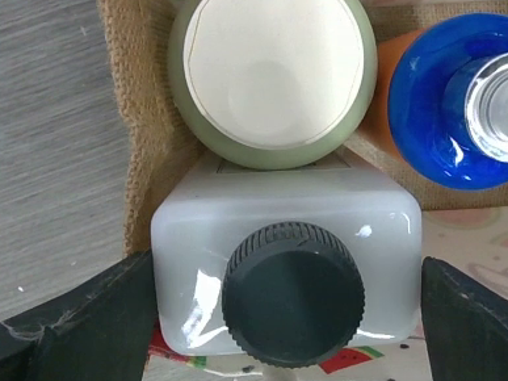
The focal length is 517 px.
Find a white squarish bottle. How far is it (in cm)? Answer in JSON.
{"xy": [289, 284], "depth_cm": 12.2}
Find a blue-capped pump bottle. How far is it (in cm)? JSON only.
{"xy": [480, 105], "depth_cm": 13.2}
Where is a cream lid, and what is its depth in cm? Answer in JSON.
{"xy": [270, 66], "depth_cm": 13.3}
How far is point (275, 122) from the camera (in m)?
0.138
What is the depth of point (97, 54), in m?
0.280
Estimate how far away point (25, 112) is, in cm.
28.5
